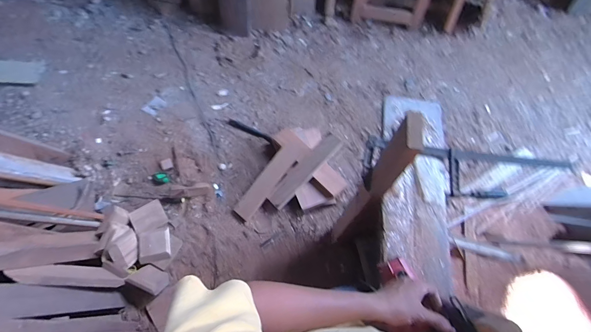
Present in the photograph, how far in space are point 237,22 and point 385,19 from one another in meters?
1.021

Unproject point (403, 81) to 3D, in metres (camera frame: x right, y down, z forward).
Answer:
(0.687, -0.538, 1.990)

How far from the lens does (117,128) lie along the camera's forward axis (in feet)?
5.734

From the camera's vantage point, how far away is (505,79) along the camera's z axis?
2.010 meters

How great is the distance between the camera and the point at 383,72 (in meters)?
2.013

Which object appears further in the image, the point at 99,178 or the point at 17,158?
the point at 99,178

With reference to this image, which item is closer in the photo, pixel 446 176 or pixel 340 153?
pixel 446 176

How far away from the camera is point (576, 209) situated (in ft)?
4.508

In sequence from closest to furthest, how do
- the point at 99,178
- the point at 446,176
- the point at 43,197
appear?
the point at 446,176
the point at 43,197
the point at 99,178

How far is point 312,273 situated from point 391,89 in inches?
48.03

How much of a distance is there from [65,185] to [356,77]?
5.478 ft

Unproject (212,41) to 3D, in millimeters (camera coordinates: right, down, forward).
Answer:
(-553, -832, 2085)

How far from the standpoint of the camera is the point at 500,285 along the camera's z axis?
1.201 metres

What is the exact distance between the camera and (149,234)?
4.696ft

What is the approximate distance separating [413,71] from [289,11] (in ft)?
3.028

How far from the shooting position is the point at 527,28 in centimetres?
220.8

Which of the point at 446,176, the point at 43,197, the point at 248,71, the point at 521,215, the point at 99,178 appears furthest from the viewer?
the point at 248,71

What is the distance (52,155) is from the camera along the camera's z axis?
59.62 inches

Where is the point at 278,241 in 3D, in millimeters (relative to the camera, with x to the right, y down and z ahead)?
(-81, 367, 1524)

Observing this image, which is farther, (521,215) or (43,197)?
(521,215)

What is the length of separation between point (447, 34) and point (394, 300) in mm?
2140

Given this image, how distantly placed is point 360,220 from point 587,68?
6.945 ft

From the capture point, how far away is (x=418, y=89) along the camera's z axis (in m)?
1.986
